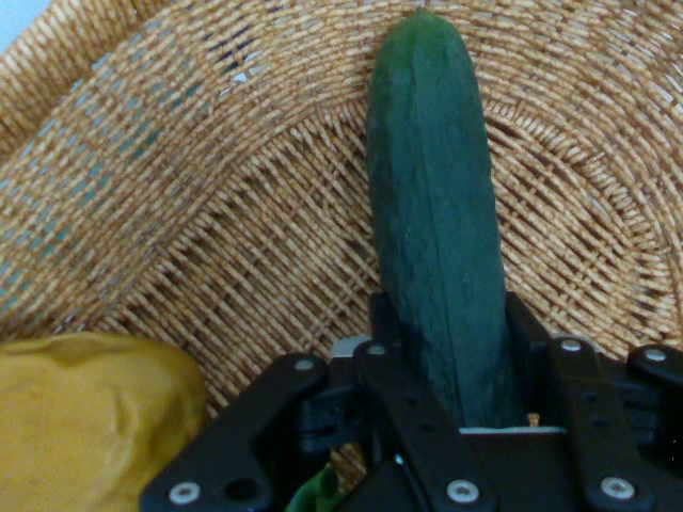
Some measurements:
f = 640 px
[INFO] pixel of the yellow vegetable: (84, 417)
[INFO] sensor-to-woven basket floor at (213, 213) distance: 234 mm
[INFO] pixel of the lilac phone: lilac phone not found
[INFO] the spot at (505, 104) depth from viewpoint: 237 mm
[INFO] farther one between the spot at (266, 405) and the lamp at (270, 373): not visible
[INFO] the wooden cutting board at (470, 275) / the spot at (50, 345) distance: not in frame
